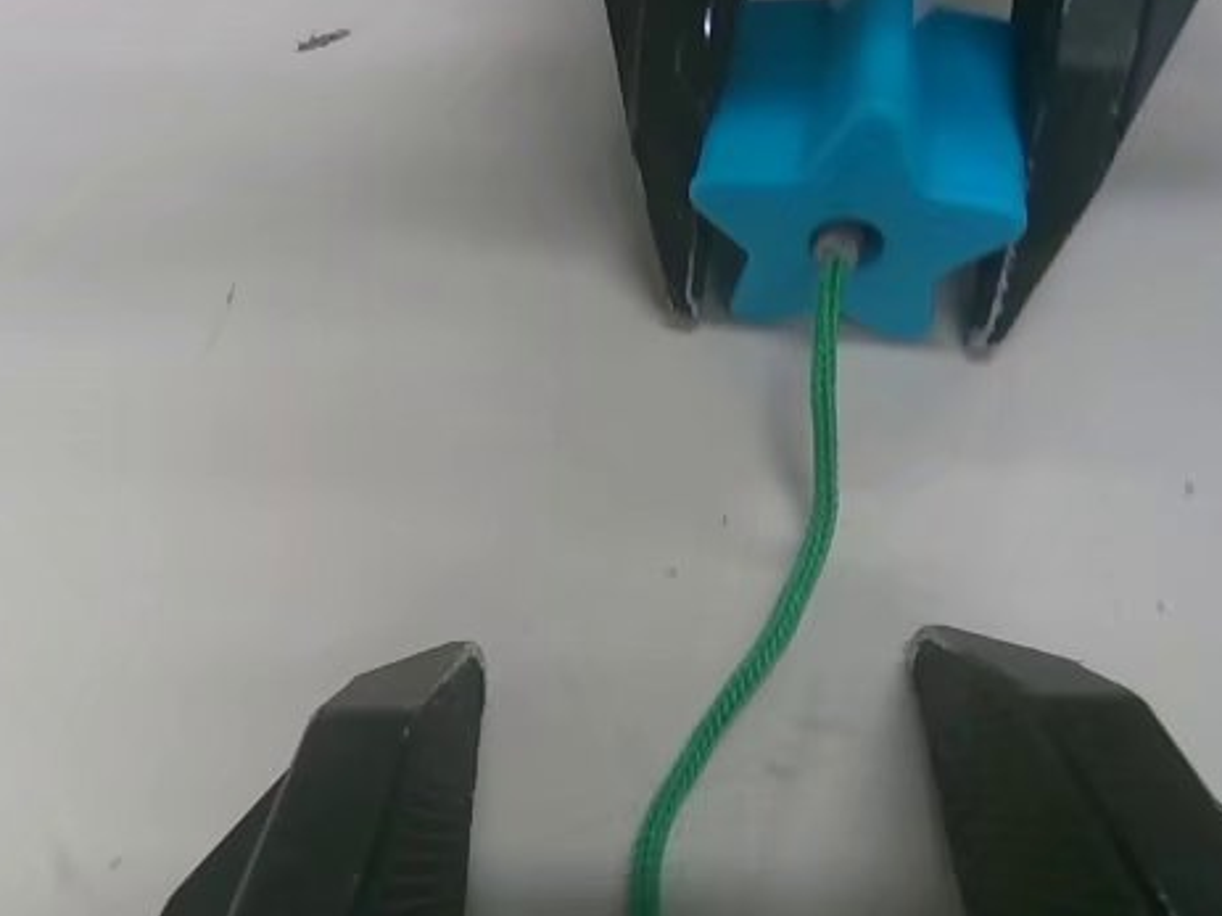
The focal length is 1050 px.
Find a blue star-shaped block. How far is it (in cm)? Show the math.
Position in the image: (867, 114)
Endpoints: (706, 141), (1020, 141)
Span in the image = 1020 - 706 = 314 px
True span ≈ 2.9 cm
Distance = focal length × true span / span in the image = 1050 × 2.9 / 314 = 9.7 cm
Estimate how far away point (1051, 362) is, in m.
0.114
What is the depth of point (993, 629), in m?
0.102
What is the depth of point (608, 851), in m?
0.094
